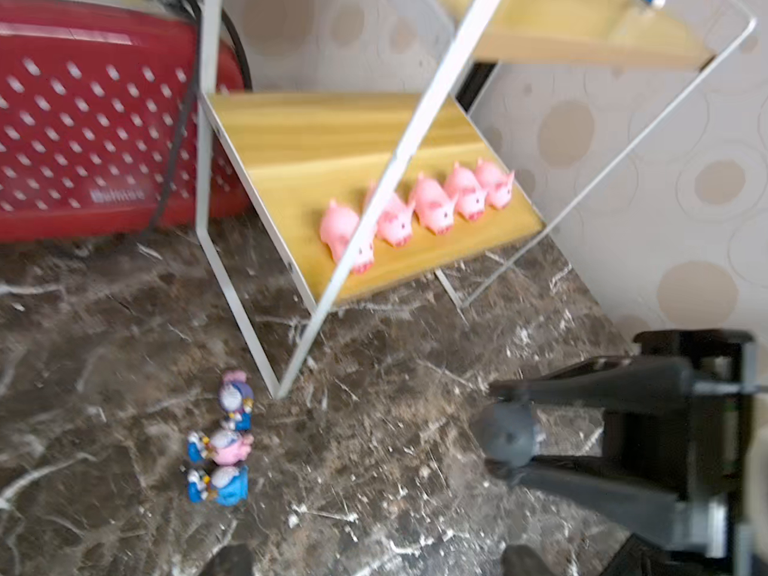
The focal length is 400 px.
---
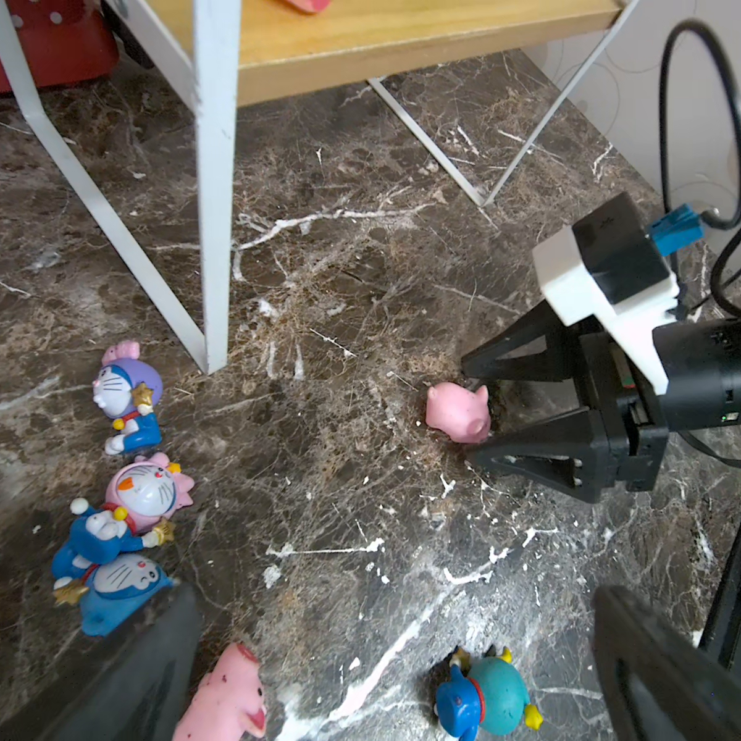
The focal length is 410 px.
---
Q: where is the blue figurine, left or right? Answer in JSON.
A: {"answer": "right"}
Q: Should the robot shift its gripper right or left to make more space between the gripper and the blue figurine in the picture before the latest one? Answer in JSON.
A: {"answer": "right"}
